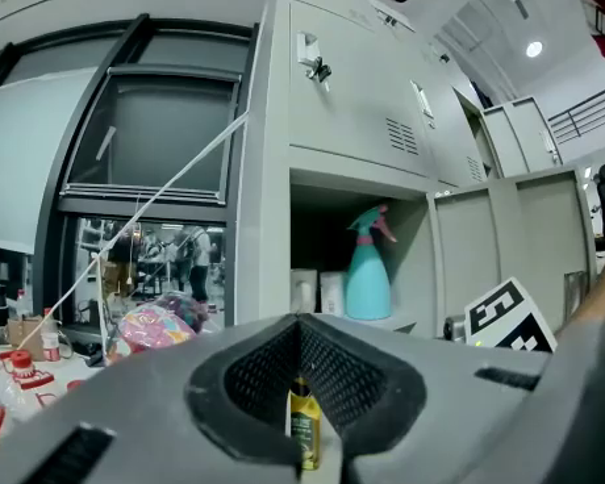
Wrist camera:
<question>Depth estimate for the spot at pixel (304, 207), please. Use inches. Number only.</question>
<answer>15.6</answer>
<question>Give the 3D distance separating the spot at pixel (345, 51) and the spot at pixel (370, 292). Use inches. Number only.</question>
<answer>18.0</answer>
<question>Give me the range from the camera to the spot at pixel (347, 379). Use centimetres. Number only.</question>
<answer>6.9</answer>
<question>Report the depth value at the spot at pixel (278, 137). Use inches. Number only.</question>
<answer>8.3</answer>
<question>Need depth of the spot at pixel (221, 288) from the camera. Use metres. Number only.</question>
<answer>1.017</answer>
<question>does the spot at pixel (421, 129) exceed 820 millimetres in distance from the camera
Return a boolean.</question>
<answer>False</answer>
